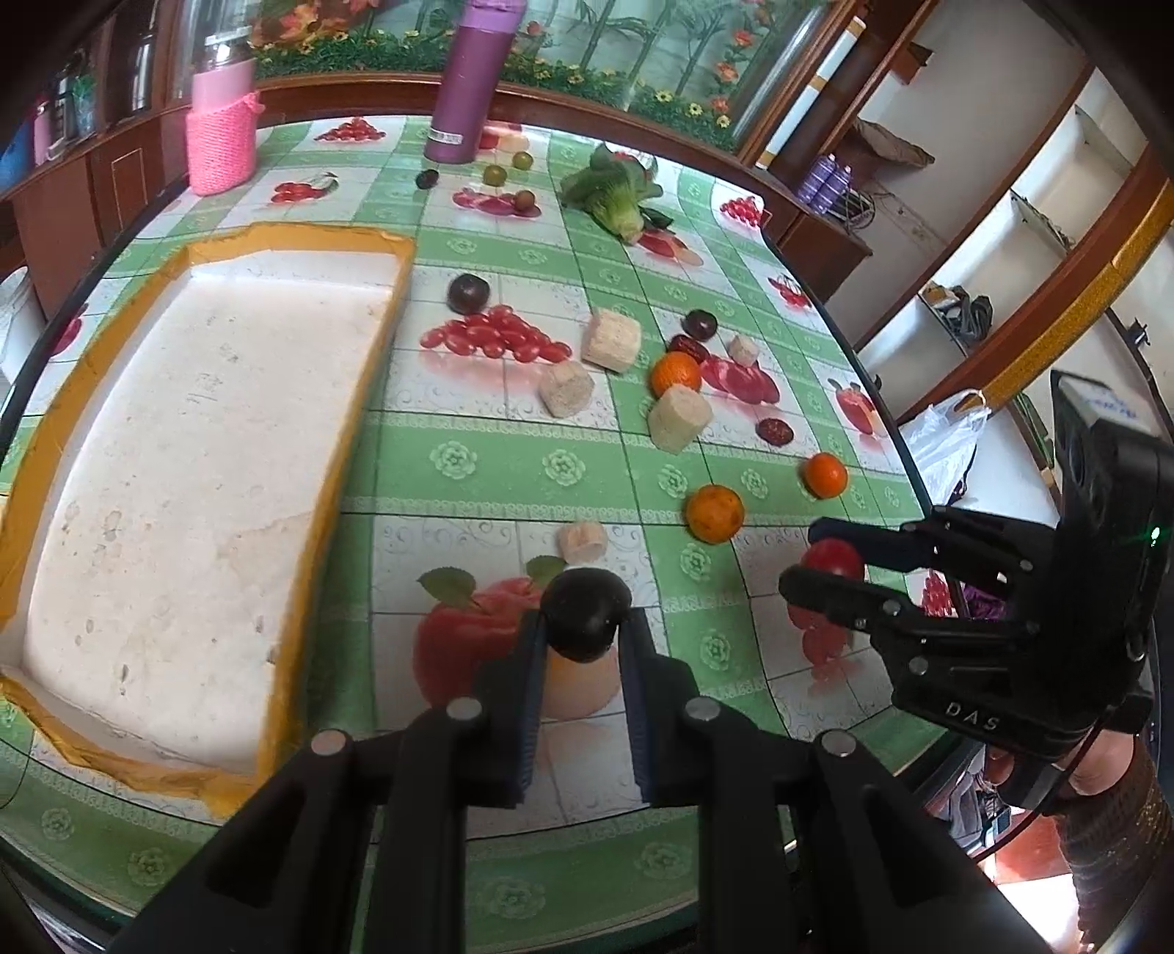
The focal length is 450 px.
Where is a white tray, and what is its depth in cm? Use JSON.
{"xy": [220, 411], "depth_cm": 17.7}
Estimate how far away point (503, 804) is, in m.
0.067
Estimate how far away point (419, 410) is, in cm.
22.2
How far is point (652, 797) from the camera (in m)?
0.066
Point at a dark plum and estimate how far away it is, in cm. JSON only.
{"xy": [587, 613], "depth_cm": 11.4}
